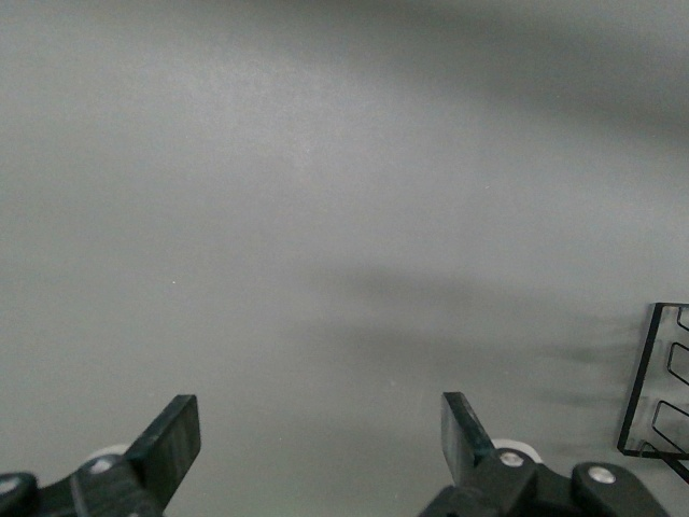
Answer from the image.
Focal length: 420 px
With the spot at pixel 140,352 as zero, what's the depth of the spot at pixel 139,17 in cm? -9.1
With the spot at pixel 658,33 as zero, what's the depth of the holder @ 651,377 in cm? 9.1
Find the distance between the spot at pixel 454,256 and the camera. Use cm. 54.3
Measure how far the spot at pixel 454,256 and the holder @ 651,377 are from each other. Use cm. 33.0
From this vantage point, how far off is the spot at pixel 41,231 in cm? 54.1
